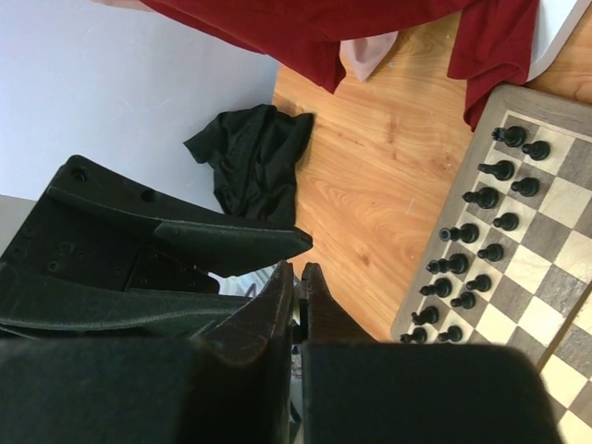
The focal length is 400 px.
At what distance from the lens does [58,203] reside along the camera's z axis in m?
0.19

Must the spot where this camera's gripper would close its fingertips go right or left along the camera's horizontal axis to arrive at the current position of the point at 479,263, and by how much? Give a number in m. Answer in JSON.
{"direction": "right", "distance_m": 0.165}

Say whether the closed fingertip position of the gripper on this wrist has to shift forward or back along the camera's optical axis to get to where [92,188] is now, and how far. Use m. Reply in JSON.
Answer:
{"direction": "forward", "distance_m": 0.041}

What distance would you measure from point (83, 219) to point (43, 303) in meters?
0.05

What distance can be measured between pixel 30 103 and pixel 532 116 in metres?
0.66

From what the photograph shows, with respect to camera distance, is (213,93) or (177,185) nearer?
(213,93)

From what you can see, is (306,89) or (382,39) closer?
(382,39)

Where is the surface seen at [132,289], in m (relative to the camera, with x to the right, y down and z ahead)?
(-0.079, 0.033, 0.198)

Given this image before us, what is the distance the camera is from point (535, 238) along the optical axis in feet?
1.01

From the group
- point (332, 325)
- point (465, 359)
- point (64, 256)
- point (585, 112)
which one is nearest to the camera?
point (465, 359)

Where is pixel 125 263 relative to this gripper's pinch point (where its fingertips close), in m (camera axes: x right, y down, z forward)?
(-0.086, 0.002, 0.051)

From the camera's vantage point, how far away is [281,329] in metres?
0.08

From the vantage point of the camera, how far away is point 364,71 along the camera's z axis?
19.58 inches

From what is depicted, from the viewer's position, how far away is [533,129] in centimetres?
30.7

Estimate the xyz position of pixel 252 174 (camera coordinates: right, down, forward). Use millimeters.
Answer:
(-73, -81, 682)

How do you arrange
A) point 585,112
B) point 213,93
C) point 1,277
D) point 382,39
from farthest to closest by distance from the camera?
point 213,93 > point 382,39 > point 585,112 > point 1,277

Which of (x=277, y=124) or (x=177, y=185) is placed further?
(x=177, y=185)

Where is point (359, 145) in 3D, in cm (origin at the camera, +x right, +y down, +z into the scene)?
(8.6, -10.3, 53.2)

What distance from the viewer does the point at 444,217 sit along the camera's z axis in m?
0.38

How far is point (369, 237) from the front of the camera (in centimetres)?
51.9

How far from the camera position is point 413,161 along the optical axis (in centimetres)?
45.3

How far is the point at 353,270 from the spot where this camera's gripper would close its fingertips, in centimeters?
40.9

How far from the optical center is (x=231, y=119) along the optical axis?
731 millimetres

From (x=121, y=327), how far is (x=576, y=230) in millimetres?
304

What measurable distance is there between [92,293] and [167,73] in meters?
0.59

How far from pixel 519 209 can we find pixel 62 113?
650 millimetres

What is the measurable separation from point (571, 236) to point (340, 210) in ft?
1.05
